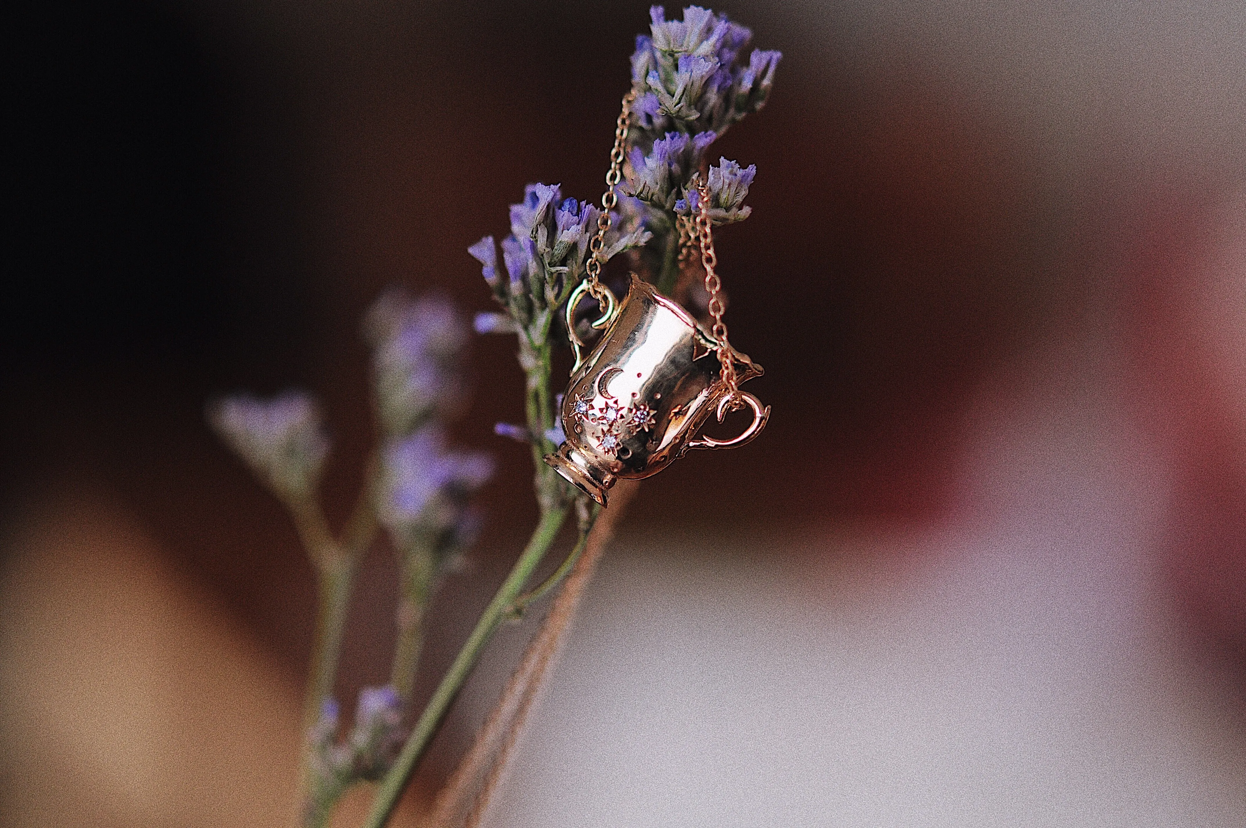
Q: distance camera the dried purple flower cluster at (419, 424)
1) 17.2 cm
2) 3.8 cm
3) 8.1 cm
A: 3
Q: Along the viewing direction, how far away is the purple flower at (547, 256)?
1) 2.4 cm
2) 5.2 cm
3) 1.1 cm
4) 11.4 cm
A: 2
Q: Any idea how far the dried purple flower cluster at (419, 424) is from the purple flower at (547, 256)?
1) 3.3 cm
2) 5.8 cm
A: 1
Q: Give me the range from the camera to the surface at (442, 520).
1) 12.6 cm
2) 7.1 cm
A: 2
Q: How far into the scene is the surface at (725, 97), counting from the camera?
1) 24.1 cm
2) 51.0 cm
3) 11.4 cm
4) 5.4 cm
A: 4
